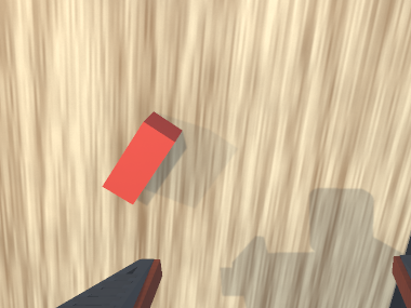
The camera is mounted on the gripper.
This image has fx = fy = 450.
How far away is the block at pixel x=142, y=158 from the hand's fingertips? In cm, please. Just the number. 19.3
